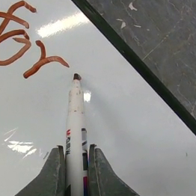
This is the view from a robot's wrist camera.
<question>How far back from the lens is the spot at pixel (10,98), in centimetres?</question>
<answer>19.6 cm</answer>
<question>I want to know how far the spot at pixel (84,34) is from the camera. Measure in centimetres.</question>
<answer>17.4 cm</answer>
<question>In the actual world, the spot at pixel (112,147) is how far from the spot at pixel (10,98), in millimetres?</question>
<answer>69 mm</answer>
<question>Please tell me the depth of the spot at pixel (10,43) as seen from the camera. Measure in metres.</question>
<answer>0.185 m</answer>
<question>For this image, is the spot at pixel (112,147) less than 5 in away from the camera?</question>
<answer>nope</answer>
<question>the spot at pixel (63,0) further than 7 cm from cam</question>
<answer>yep</answer>
